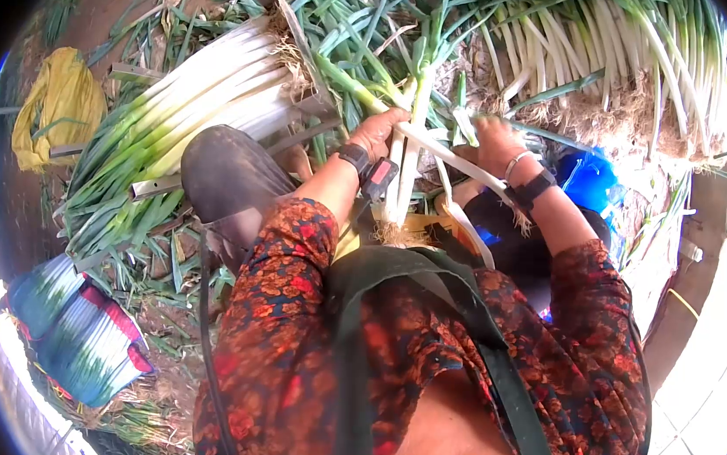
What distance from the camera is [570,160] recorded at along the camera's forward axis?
2.023 feet

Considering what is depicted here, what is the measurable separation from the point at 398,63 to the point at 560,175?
0.570m

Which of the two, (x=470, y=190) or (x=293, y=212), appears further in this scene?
(x=470, y=190)

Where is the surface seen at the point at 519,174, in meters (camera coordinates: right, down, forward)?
(0.211, -0.073, 0.318)

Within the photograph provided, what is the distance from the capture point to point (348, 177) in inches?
15.00

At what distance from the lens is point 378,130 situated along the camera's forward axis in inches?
16.09

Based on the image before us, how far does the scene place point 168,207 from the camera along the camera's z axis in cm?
51.7

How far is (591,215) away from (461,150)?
0.258 meters

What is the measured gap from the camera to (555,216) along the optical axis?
0.920 feet

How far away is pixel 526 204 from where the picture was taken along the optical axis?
0.325 meters

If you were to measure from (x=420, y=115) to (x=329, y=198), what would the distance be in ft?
0.824

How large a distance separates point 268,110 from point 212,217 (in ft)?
0.642

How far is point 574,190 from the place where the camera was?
1.971ft

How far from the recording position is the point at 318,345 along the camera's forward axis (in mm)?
176

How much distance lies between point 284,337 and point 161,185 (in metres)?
0.427

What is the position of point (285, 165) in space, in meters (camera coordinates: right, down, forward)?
(-0.197, -0.155, 0.644)

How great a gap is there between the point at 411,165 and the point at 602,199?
26.24 inches

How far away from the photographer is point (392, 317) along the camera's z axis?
197 millimetres

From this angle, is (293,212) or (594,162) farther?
(594,162)

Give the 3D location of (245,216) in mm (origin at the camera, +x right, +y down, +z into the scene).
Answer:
(-153, -15, 325)
